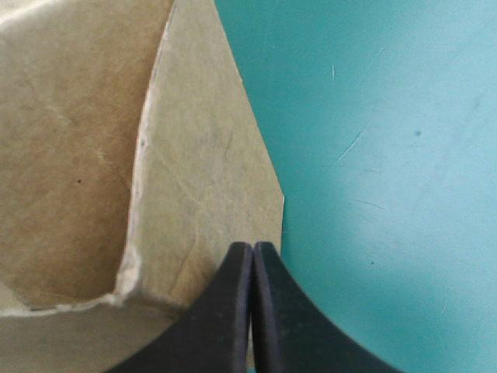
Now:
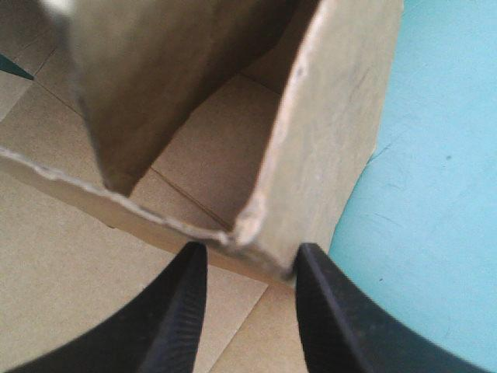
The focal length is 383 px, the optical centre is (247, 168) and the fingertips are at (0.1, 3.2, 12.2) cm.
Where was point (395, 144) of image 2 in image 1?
[366, 131]
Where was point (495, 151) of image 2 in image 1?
[464, 118]
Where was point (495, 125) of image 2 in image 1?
[460, 92]
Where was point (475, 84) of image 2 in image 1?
[432, 59]
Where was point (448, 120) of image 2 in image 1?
[413, 97]
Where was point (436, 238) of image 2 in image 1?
[419, 213]
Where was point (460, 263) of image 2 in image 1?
[448, 232]
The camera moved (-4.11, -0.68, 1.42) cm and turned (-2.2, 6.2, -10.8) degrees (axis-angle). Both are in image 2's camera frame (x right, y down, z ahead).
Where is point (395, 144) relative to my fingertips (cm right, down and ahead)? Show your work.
Match in image 1: (366, 131)
Lens distortion: small
With the camera's turn undone = (366, 131) rotated by (2.2, -6.2, 10.8) degrees = (328, 136)
Shift in x = 328 - 395 = -67 px
Pixels from centre = 328 - 247 = 81 px
Depth = (focal length · move right - pixels from centre · move ahead) / shift = (383 · (-4.11) - 81 · 1.42) / (-67) = (-1574.13 - 115.02) / (-67) = -1689.15 / (-67) = 25.2 cm
Right of the camera = (x - centre x) · depth / focal length = (395 - 247) · 25.2 / 383 = 9.7 cm
Down from the camera = (y - centre y) · depth / focal length = (144 - 168) · 25.2 / 383 = -1.6 cm
From the fingertips = (right, down, depth) - fingertips = (9.7, -1.6, 25.2) - (0.1, 3.2, 12.2) = (9.6, -4.8, 13.0) cm
Between the fingers? no
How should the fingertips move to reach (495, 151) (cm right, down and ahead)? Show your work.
Match in image 1: (464, 118)
Lens distortion: small
With the camera's turn undone = (464, 118) rotated by (2.2, -6.2, 10.8) degrees = (420, 142)
Shift in x = 420 - 495 = -75 px
Pixels from centre = 420 - 247 = 173 px
Depth = (focal length · move right - pixels from centre · move ahead) / shift = (383 · (-4.11) - 173 · 1.42) / (-75) = (-1574.13 - 245.66) / (-75) = -1819.79 / (-75) = 24.3 cm
Right of the camera ≈ 15.5 cm
Down from the camera ≈ -1.0 cm
From the fingertips = (right, down, depth) - fingertips = (15.5, -1.0, 24.3) - (0.1, 3.2, 12.2) = (15.4, -4.2, 12.1) cm
Between the fingers? no
